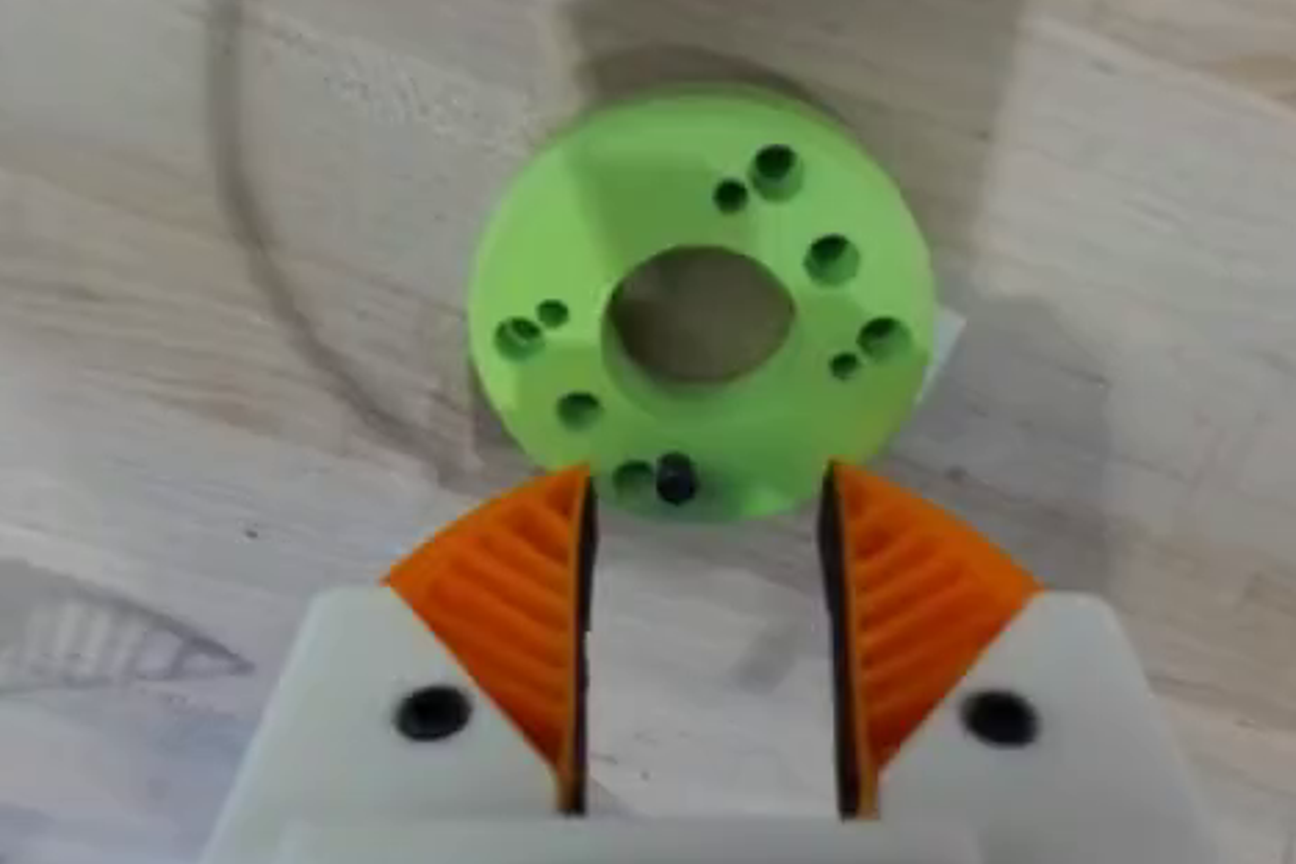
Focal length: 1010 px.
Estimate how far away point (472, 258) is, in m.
0.21
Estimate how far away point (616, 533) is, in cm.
24.1
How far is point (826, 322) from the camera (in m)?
0.19
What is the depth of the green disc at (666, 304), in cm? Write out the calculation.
Actual span ~ 8.6 cm
Opposite edges: (469, 304), (931, 304)
Span in the image = 931 - 469 = 462 px
Distance = focal length * actual span / span in the image = 1010 * 8.6 / 462 = 18.8 cm
